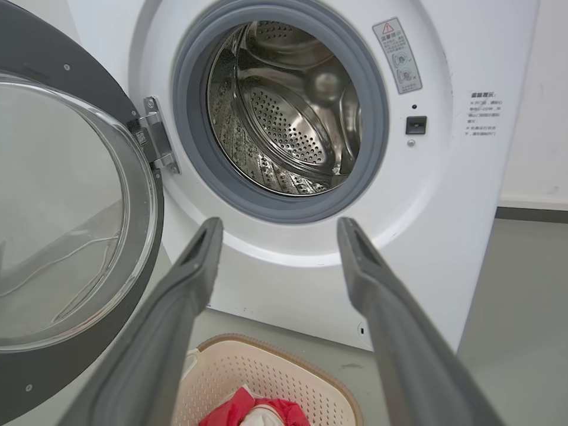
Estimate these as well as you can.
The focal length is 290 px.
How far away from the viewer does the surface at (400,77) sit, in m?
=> 0.334 m
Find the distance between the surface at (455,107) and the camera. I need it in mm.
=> 314 mm
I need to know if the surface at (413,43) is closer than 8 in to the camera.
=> no
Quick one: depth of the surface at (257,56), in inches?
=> 29.3 in
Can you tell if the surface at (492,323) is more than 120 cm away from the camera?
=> no
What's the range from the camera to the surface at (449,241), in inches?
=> 15.7 in
